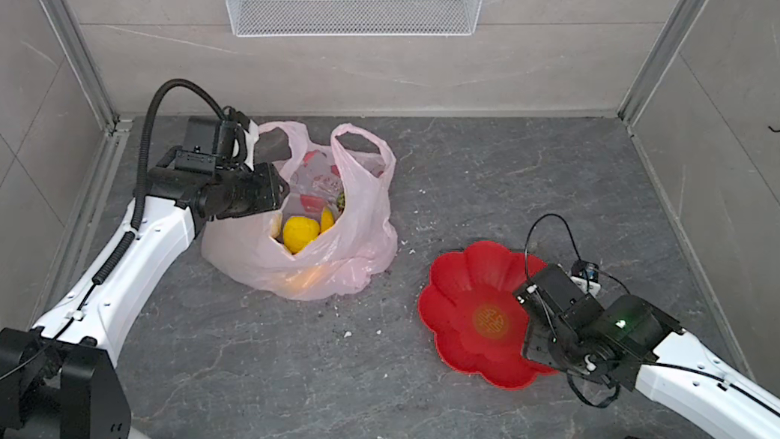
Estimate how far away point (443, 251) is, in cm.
101.3
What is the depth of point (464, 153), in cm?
116.7
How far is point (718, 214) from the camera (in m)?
0.99
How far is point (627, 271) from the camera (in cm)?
99.6
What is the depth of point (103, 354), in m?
0.43
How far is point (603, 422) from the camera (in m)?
0.82
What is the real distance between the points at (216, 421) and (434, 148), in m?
0.67
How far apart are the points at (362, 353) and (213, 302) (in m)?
0.27
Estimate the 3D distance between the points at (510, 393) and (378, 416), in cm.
21.2
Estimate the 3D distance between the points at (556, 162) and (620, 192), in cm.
13.6
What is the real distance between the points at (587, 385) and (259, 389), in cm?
51.7
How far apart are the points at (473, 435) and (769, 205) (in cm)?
60.1
